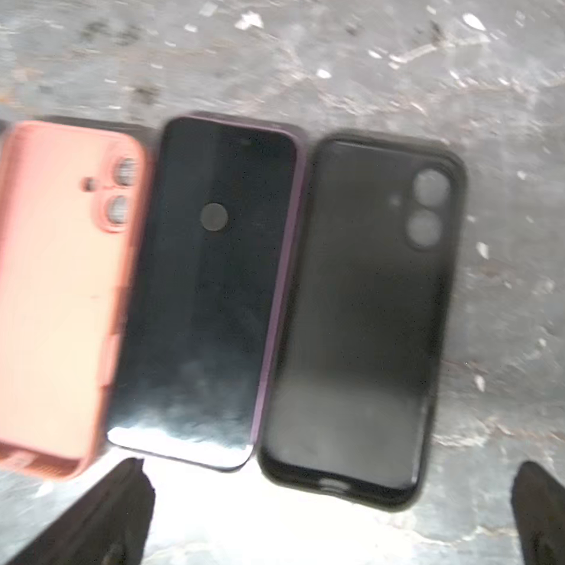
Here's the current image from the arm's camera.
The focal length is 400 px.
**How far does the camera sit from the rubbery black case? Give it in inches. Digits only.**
7.3

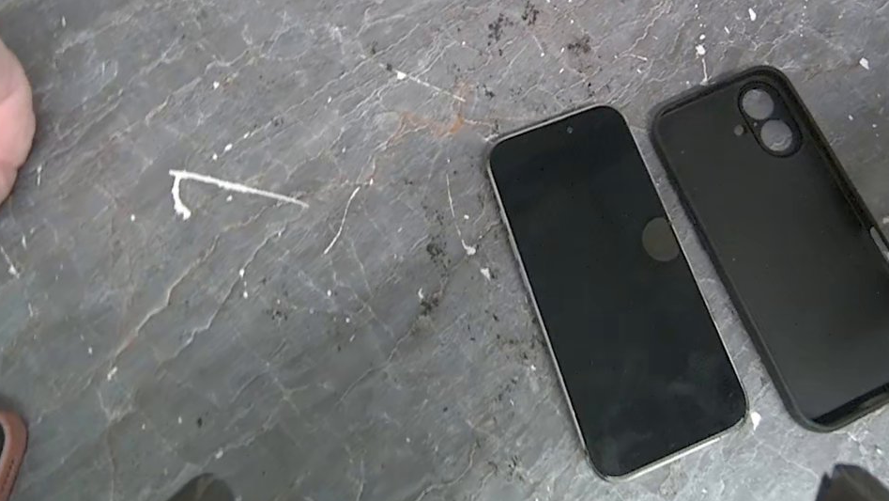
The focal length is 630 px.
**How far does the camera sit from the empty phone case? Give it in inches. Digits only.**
11.5

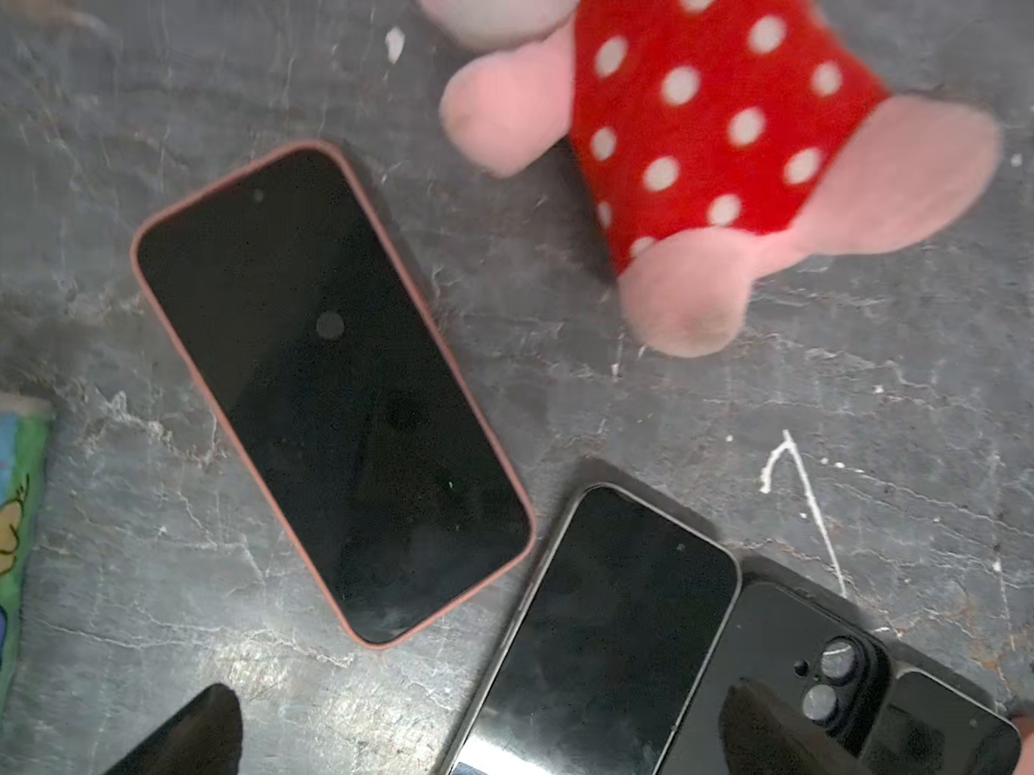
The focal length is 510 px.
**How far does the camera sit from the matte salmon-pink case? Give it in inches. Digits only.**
7.0

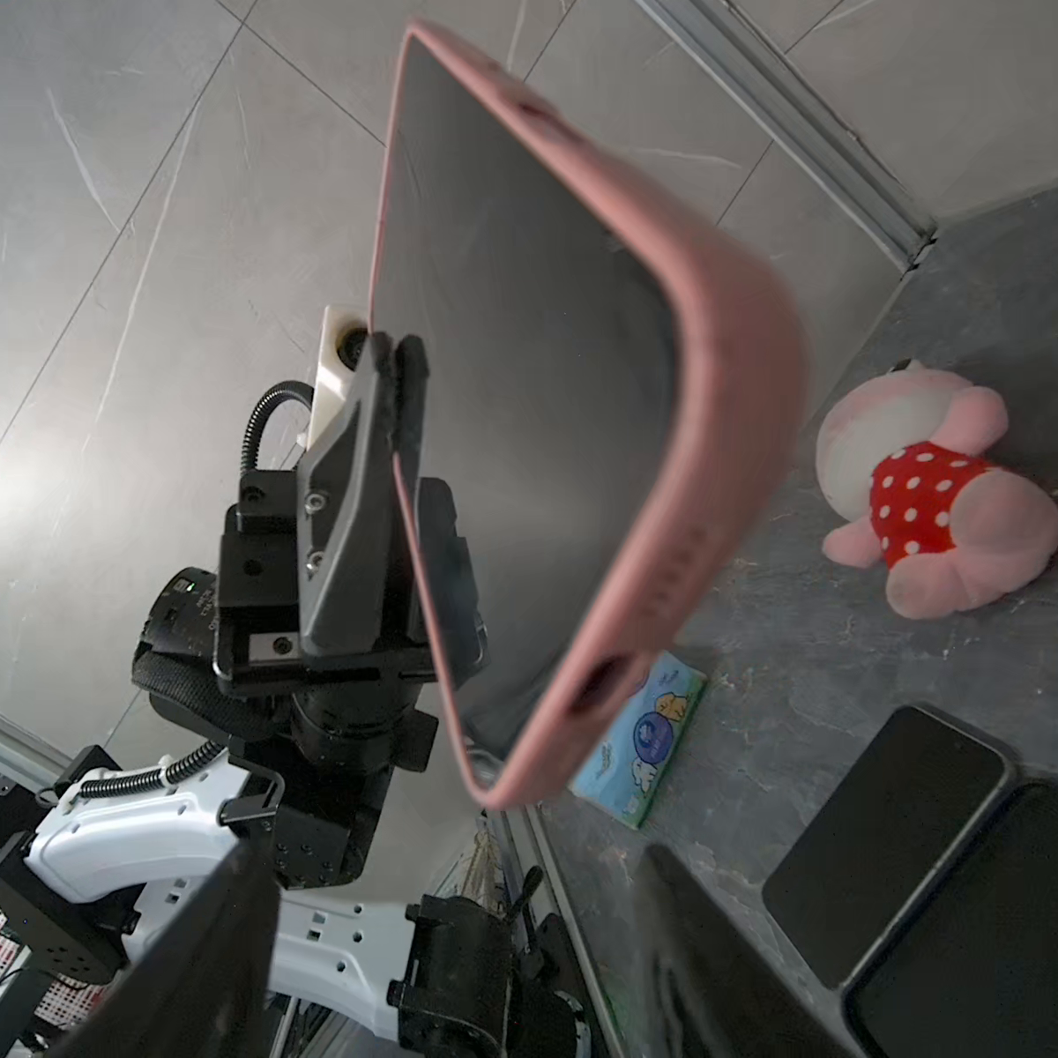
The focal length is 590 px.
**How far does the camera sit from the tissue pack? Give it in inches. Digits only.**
19.7

